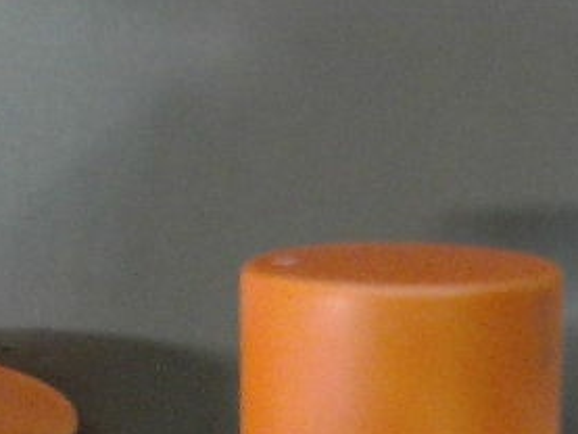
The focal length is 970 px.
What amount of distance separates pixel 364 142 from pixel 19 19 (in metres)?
0.067

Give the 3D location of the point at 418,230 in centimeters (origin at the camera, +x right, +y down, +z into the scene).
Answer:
(2.5, 0.3, 18.2)

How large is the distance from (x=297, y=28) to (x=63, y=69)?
0.044m

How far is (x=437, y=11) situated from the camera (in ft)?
0.581

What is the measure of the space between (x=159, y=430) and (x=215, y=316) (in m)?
0.025

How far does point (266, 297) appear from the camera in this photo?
0.130m

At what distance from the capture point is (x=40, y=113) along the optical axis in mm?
182

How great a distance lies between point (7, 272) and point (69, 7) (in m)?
0.051

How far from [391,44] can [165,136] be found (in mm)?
45

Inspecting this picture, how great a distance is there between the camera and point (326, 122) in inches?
7.10

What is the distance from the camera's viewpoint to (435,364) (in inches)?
4.69

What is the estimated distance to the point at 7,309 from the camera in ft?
0.612

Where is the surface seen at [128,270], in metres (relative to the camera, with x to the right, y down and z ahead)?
(-0.030, 0.010, 0.185)

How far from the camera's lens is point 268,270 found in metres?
0.135

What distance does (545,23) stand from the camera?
0.177 m

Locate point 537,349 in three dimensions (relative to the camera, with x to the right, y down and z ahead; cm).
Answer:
(3.2, 1.7, 12.5)

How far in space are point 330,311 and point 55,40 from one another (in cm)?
8.7

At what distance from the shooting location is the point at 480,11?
17.7 centimetres
